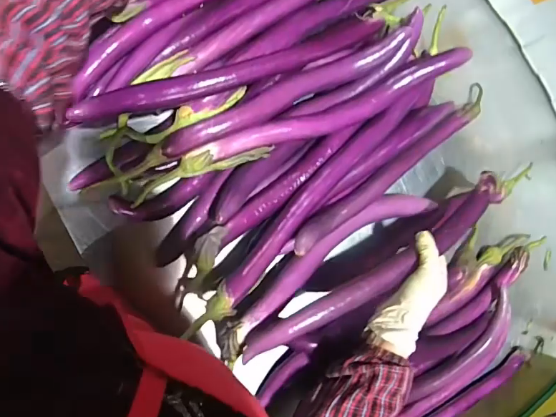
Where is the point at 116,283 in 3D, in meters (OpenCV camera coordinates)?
(-0.207, 0.097, 0.533)

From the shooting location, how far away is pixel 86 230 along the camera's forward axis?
1.707 feet

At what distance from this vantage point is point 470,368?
648 mm

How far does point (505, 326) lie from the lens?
676mm

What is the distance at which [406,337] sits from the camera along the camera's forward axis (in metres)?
0.47

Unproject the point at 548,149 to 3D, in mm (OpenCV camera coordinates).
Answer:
(566, -129, 777)

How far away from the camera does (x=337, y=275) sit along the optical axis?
0.60 meters

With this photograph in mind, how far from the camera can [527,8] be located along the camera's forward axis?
70.1 cm

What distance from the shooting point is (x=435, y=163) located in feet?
2.22

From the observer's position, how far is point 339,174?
0.55 m

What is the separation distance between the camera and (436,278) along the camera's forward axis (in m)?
0.49
